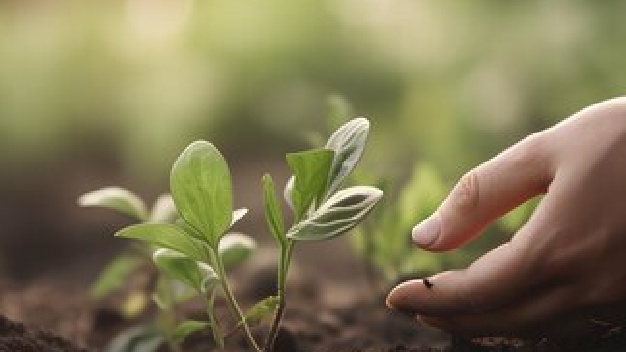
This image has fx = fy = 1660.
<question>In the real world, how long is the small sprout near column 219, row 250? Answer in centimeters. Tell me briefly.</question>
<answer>Around 15 cm, longest side.</answer>
